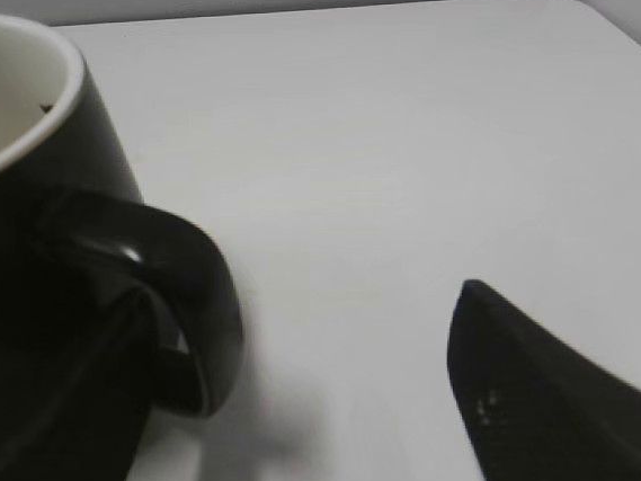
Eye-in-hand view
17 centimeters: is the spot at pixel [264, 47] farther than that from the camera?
yes
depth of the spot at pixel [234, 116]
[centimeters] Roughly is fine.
Somewhere near 24 centimeters.
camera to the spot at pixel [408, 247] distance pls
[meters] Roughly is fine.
Maybe 0.19 meters.
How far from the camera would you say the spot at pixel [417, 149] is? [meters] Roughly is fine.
I'd say 0.23 meters.
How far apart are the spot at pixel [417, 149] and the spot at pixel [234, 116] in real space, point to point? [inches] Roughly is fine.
About 3 inches.
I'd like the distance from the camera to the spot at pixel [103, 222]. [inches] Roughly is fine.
4 inches.
